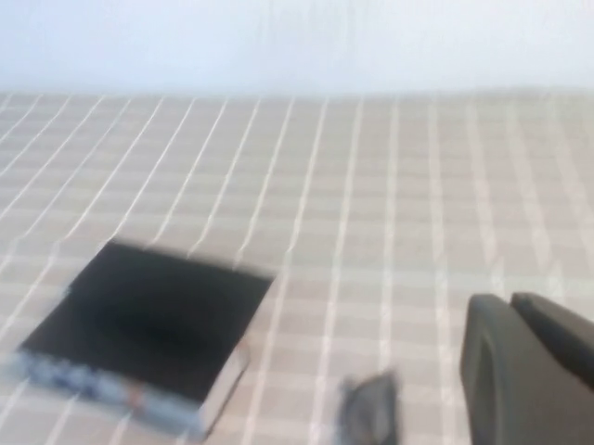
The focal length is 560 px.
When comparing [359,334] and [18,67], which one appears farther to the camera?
[18,67]

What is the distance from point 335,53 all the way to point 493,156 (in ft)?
0.805

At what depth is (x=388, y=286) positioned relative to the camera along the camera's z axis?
518mm

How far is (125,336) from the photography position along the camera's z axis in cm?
43.9

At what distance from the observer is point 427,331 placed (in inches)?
18.74

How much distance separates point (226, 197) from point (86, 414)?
11.30 inches

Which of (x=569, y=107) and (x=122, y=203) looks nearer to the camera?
(x=122, y=203)

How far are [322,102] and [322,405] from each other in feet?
1.597

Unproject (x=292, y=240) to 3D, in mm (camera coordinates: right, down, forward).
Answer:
(4, 12, 574)

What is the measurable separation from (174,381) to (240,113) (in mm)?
470

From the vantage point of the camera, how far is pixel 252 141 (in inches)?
28.68

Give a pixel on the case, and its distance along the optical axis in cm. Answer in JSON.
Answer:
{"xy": [152, 314], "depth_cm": 45.4}

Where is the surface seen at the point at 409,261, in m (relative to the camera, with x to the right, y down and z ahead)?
(0.117, 0.032, 0.541)

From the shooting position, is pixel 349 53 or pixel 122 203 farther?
pixel 349 53

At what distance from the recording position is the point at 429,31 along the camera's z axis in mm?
711

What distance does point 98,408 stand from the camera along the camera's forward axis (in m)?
0.434

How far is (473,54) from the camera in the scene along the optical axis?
72.5 centimetres

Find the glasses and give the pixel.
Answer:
(366, 408)

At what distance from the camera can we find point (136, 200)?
2.112 ft
